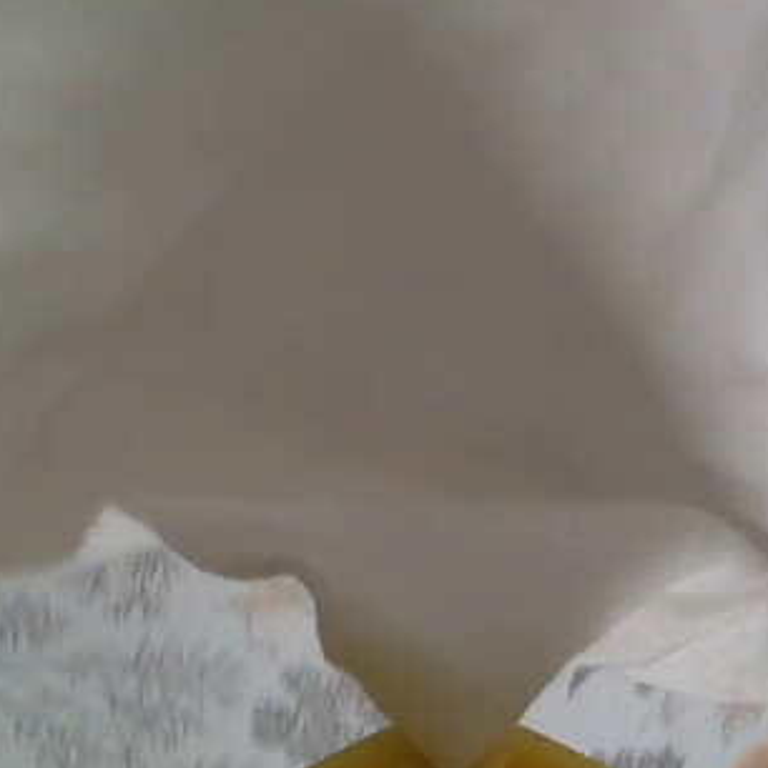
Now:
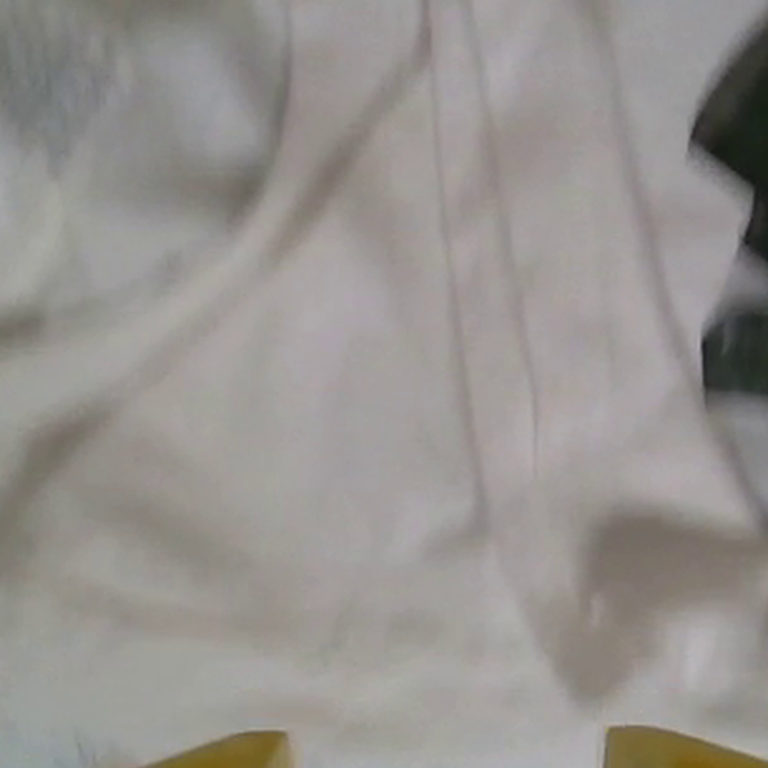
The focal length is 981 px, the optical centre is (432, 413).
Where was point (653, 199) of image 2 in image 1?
out of view
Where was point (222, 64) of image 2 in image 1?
out of view
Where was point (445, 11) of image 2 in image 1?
out of view
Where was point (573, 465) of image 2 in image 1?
out of view
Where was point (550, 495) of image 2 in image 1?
out of view
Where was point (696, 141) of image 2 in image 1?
out of view
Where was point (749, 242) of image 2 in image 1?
out of view
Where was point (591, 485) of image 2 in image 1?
out of view
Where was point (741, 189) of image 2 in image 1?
out of view
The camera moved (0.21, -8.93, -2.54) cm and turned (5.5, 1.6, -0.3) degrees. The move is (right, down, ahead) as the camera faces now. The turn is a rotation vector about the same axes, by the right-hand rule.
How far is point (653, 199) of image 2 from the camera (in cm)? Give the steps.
Match in image 1: out of view, so can't triangulate
Depth by eye: about 22.3 cm
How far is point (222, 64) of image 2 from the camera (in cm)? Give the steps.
Match in image 1: out of view, so can't triangulate
Depth by eye: about 19.9 cm
